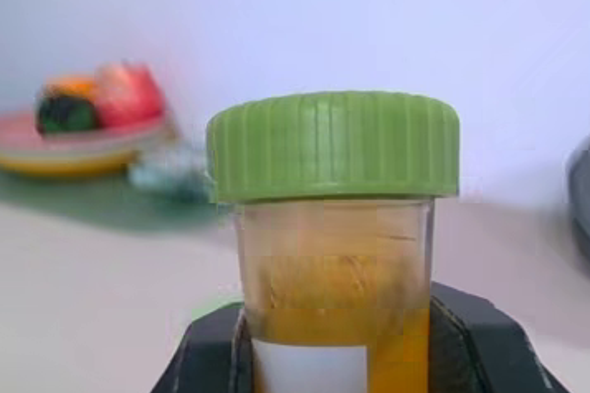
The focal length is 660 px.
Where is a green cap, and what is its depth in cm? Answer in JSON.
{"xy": [316, 142], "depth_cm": 7.2}
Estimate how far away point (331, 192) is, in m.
0.072
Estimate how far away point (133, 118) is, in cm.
69.8
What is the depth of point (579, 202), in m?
0.442
